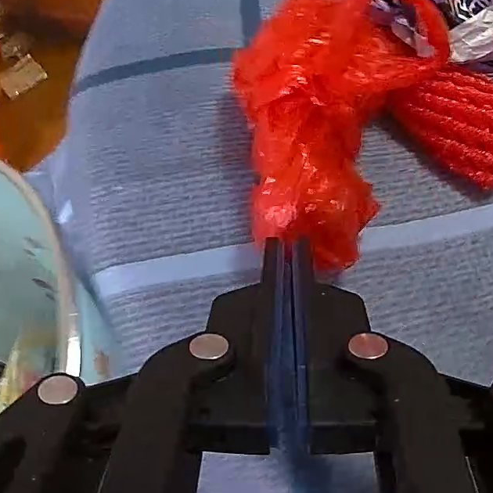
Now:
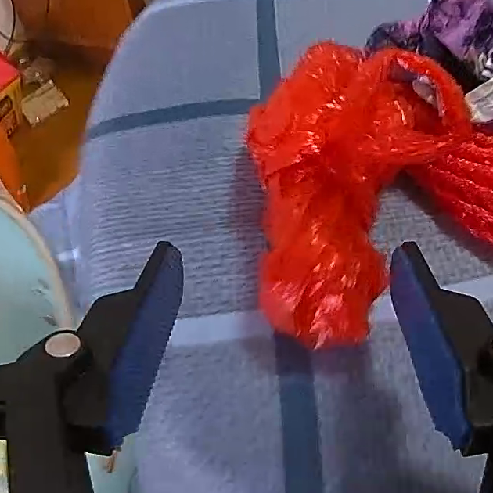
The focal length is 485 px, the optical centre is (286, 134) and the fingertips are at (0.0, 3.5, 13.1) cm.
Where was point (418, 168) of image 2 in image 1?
[399, 105]
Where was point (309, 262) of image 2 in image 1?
[301, 186]
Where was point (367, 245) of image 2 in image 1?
[354, 174]
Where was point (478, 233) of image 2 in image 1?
[458, 168]
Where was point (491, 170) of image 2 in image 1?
[468, 107]
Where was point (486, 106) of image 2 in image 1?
[462, 46]
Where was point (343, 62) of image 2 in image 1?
[325, 1]
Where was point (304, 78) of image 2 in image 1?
[288, 17]
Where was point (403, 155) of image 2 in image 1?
[387, 81]
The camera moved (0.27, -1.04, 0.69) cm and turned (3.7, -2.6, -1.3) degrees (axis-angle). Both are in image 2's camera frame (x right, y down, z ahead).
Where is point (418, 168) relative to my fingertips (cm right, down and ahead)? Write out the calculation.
Match in image 1: (399, 105)
Lens distortion: small
With the camera's turn undone = (399, 105) rotated by (-3.7, 2.6, 1.3) degrees = (423, 139)
Shift in y = 139 - 168 = -29 px
Pixels from centre = 139 - 134 = 5 px
Depth = (focal length × move down - pixels from centre × move ahead) / shift = (485 × (-1.04) - 5 × 0.69) / (-29) = (-504.4 - 3.45) / (-29) = -507.85 / (-29) = 17.5 cm
Right of the camera ≈ 4.9 cm
Down from the camera ≈ 1.3 cm
From the fingertips = (right, down, depth) - fingertips = (4.9, 1.3, 17.5) - (0.0, 3.5, 13.1) = (4.9, -2.2, 4.4) cm
Between the fingers? no
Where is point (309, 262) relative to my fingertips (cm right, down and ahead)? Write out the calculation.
Match in image 1: (301, 186)
Lens distortion: too large to triangulate
Estimated depth ≈ 12.9 cm
Right of the camera = (x - centre x) × depth / focal length = (309 - 286) × 12.9 / 485 = 0.6 cm
Down from the camera = (y - centre y) × depth / focal length = (262 - 134) × 12.9 / 485 = 3.4 cm
From the fingertips = (right, down, depth) - fingertips = (0.6, 3.4, 12.9) - (0.0, 3.5, 13.1) = (0.6, -0.1, -0.2) cm
Between the fingers? yes
